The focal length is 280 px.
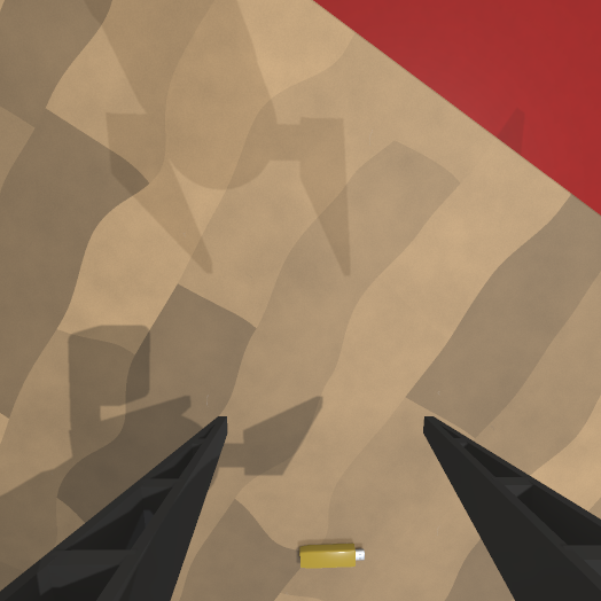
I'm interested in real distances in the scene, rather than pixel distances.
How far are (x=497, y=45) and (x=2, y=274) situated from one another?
114.5 cm

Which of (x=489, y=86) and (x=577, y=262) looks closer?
(x=577, y=262)

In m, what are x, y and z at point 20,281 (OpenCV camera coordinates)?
(-0.176, -0.012, 0.180)

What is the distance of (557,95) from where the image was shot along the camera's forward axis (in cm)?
76.5

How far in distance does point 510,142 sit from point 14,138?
1053 mm

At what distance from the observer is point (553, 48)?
2.452ft

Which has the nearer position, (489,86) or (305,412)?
(305,412)

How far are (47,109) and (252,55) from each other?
0.398 ft

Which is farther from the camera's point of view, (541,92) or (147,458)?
(541,92)

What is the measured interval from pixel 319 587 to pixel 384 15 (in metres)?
1.139

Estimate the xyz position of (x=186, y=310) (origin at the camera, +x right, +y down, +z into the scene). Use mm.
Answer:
(-73, 7, 180)

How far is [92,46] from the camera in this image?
15.8cm

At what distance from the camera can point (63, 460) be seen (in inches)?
7.83

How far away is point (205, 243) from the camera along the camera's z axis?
174mm

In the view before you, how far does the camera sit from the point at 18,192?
17.1 centimetres

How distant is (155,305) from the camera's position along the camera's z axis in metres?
0.180

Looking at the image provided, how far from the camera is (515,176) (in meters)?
0.164
